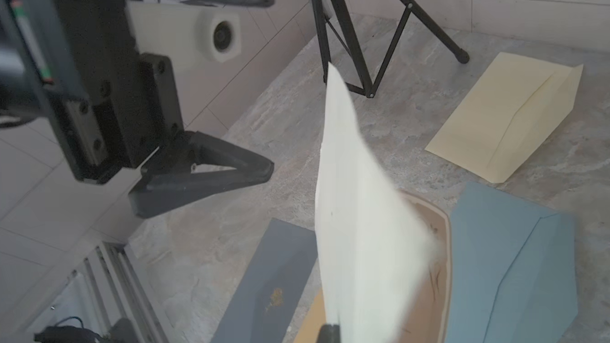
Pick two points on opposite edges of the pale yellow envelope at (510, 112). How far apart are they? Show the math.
Actual size ≈ 13.6 cm
Opposite edges: (474, 84), (544, 139)
Apparent size = sqrt((544 - 474)^2 + (139 - 84)^2) = 89 px
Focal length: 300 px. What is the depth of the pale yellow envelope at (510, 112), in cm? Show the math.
Distance = focal length * actual size / apparent size = 300 * 13.6 / 89 = 45.8 cm
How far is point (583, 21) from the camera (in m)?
0.452
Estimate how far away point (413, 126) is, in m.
0.524
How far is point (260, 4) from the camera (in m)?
0.133
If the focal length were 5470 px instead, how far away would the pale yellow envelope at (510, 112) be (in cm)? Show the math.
Distance = focal length * actual size / apparent size = 5470 * 13.6 / 89 = 835.9 cm
